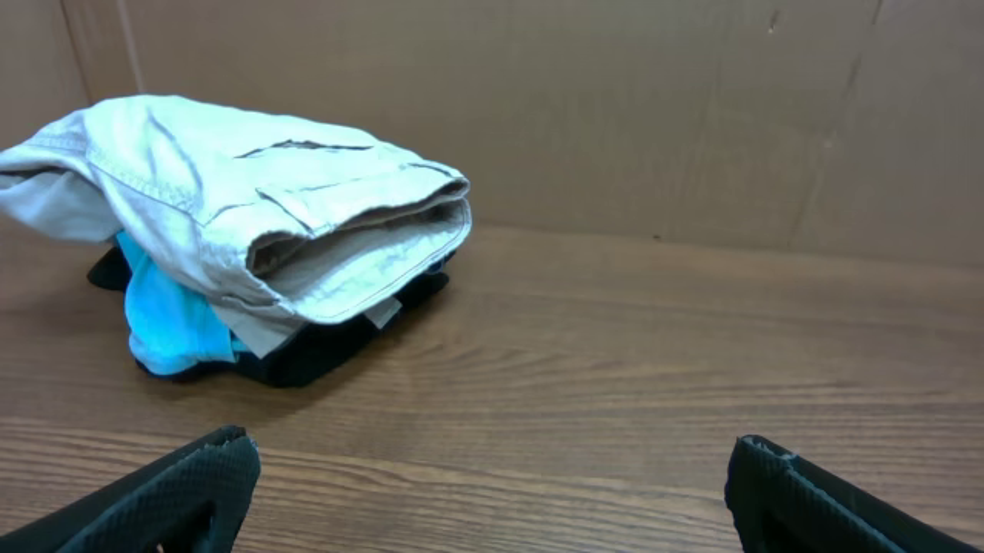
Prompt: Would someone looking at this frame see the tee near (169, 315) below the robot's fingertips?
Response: no

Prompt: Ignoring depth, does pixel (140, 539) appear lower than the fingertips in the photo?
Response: yes

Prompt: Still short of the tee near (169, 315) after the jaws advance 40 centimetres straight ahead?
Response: no

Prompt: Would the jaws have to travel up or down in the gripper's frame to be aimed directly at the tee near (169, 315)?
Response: down

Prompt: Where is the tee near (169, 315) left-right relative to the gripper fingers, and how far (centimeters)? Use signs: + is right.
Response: -21.7

